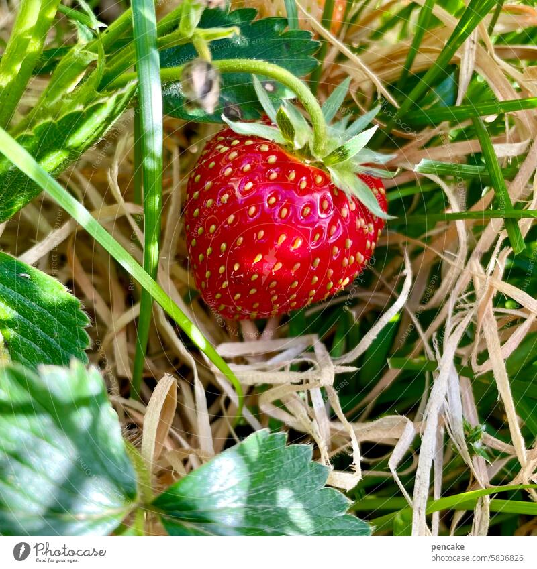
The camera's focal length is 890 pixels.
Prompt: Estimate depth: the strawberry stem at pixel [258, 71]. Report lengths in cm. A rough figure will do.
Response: 13

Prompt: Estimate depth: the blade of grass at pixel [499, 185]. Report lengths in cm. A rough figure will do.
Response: 15

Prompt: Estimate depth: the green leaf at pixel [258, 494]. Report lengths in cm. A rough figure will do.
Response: 14

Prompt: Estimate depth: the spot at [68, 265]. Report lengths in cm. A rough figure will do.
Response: 16

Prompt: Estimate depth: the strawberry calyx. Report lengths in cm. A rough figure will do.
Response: 14

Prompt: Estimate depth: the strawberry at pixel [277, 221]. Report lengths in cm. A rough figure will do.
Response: 14

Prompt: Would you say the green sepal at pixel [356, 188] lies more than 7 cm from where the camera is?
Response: Yes.

